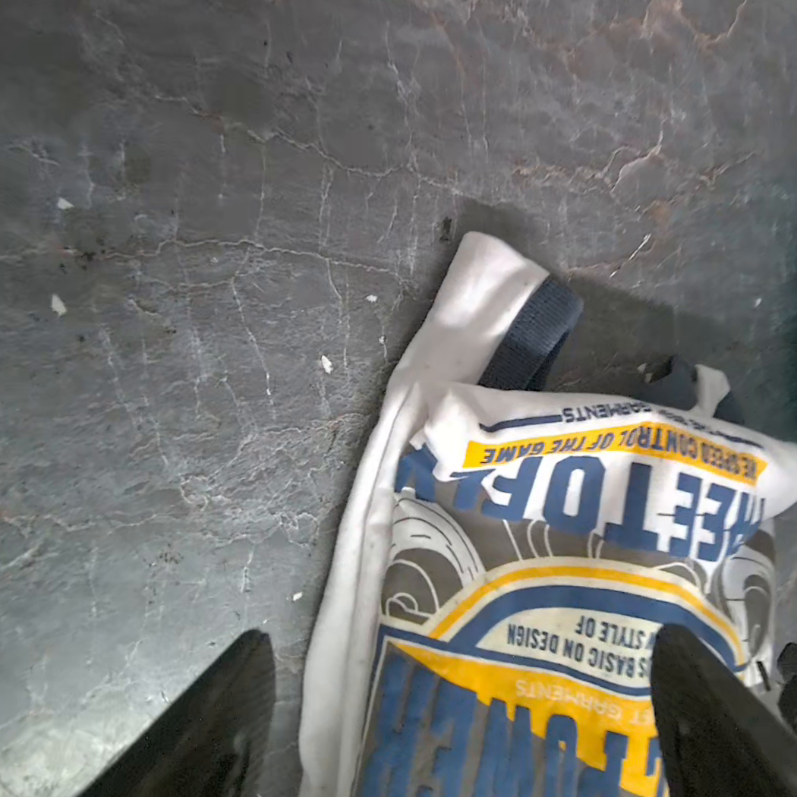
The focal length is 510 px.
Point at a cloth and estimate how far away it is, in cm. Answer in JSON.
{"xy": [549, 522], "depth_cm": 16.9}
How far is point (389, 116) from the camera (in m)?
0.175
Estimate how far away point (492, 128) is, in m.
0.197
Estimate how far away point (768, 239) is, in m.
0.309
